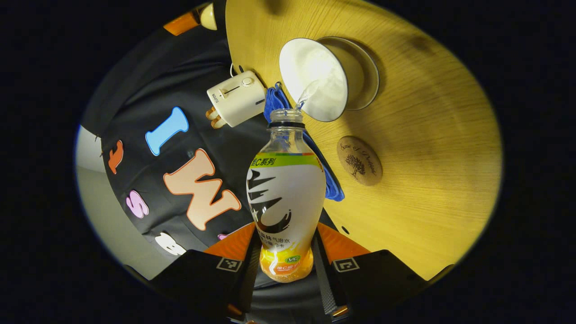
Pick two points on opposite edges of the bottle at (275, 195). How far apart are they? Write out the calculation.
Actual size ≈ 5.2 cm
Endpoints: (248, 200), (326, 188)
Size in the image = √((326 − 248)² + (200 − 188)²) = 79 px
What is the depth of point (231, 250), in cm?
7.7
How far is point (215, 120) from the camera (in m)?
0.405
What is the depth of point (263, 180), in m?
0.082
